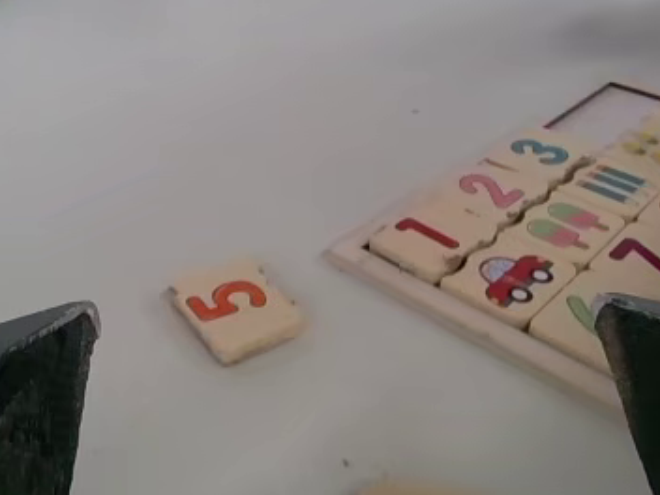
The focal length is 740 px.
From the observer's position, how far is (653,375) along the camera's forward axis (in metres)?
0.090

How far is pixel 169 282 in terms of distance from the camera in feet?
0.709

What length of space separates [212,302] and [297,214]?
57 millimetres

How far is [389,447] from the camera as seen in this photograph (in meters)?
0.173

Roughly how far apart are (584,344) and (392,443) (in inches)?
2.35

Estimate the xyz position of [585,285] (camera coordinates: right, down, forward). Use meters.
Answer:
(0.073, 0.011, 0.216)

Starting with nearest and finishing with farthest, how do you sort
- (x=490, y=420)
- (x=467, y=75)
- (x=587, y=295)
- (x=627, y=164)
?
(x=490, y=420)
(x=587, y=295)
(x=627, y=164)
(x=467, y=75)

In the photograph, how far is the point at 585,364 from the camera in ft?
0.630

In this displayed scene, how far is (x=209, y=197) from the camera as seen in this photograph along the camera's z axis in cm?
25.4

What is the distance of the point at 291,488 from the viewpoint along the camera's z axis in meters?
0.162

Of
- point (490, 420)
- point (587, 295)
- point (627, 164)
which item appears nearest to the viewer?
point (490, 420)

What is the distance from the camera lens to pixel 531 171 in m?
0.267

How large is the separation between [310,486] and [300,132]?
0.554ft

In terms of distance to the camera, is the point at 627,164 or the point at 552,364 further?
the point at 627,164

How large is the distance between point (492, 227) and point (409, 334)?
0.053 m

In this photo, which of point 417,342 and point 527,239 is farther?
point 527,239

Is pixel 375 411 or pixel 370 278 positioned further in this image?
pixel 370 278

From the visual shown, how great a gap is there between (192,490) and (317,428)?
0.109 feet

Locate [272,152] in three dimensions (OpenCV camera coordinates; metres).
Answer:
(-0.022, -0.036, 0.283)

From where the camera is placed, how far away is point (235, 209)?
24.9cm

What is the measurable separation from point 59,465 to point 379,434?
0.340ft

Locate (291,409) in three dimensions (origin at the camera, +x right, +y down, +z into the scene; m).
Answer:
(-0.010, 0.040, 0.180)

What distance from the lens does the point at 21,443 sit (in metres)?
0.072
